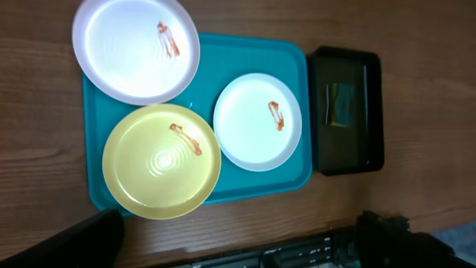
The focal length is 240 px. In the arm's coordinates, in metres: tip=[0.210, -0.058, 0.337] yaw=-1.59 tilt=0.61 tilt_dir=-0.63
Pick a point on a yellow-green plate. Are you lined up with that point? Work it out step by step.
Yellow-green plate: at (162, 155)
Spot straight below the gripper: (163, 160)
Offset right in the image ≈ -0.001 m
Offset up in the image ≈ 0.009 m
Image right, in the arm's axes = (cos(yaw), sin(yaw)) = (cos(-1.59), sin(-1.59)) = (-0.019, -1.000)
Image up, in the arm's axes = (-sin(yaw), cos(yaw)) = (1.000, -0.019)
Move = offset right × image right + offset up × image up = -0.001 × (-0.019, -1.000) + 0.009 × (1.000, -0.019) = (0.009, 0.001) m
New position = tip + move = (0.210, -0.058) + (0.009, 0.001) = (0.219, -0.057) m
Length of the move = √(0.009² + 0.001²) = 0.009 m
Lined up (within 0.02 m)? 0.009 < 0.02, so yes
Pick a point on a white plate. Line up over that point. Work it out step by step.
White plate: at (258, 146)
Spot straight below the gripper: (163, 160)
Offset right in the image ≈ 0.182 m
Offset up in the image ≈ 0.024 m
Image right, in the arm's axes = (cos(yaw), sin(yaw)) = (cos(-1.59), sin(-1.59)) = (-0.019, -1.000)
Image up, in the arm's axes = (-sin(yaw), cos(yaw)) = (1.000, -0.019)
Move = offset right × image right + offset up × image up = 0.182 × (-0.019, -1.000) + 0.024 × (1.000, -0.019) = (0.021, -0.182) m
New position = tip + move = (0.210, -0.058) + (0.021, -0.182) = (0.231, -0.240) m
Length of the move = √(0.021² + (-0.182)²) = 0.183 m
Lined up before moving (within 0.02 m)? 0.183 ≥ 0.02, so no
